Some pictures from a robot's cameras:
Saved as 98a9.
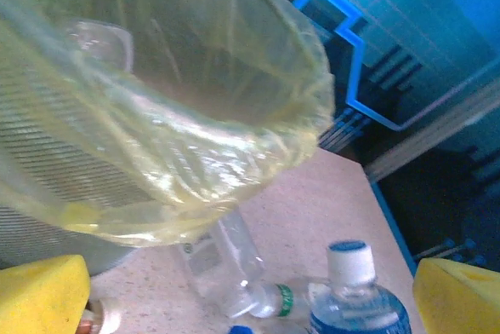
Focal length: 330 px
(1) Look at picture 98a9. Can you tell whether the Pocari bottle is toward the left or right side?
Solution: right
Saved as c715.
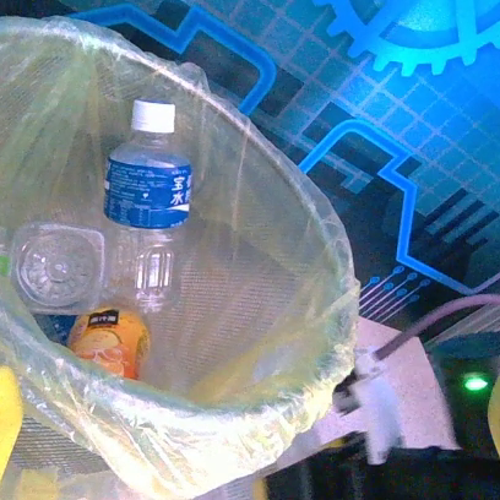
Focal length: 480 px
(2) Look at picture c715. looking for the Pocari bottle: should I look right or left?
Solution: left
